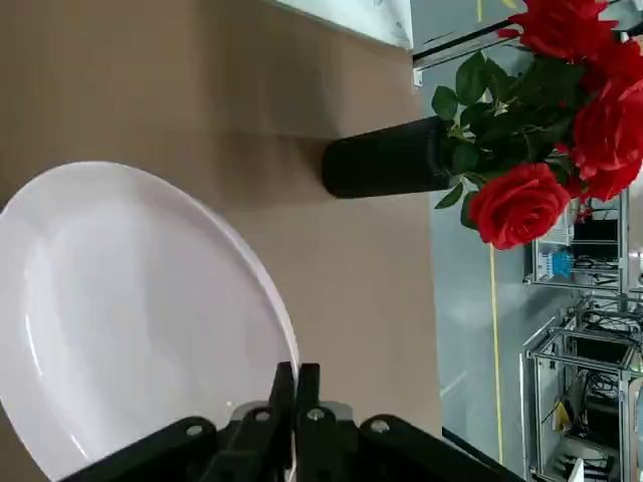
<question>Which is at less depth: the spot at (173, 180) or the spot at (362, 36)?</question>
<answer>The spot at (173, 180).</answer>
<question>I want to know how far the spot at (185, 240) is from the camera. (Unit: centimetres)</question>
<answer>16.2 cm, roughly.</answer>
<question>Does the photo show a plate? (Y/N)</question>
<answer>Y</answer>
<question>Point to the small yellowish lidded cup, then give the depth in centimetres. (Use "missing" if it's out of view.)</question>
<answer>missing</answer>
